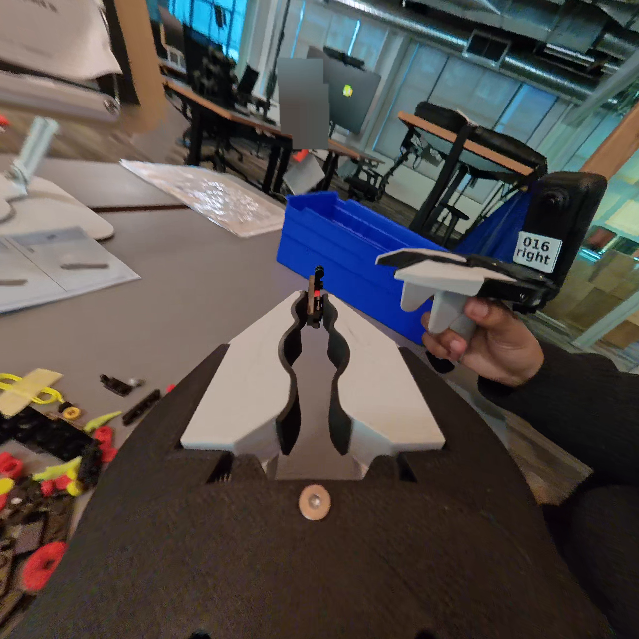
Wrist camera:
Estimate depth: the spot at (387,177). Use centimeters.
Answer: Approximately 322.1 cm
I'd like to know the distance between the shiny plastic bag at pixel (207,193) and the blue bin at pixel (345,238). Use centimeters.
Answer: Approximately 35.3 cm
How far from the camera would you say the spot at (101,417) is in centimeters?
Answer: Approximately 17.8 cm
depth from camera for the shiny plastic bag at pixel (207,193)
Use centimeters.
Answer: Approximately 55.0 cm
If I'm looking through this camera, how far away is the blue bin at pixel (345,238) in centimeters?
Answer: Approximately 36.9 cm
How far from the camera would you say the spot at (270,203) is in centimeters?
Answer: Approximately 65.1 cm
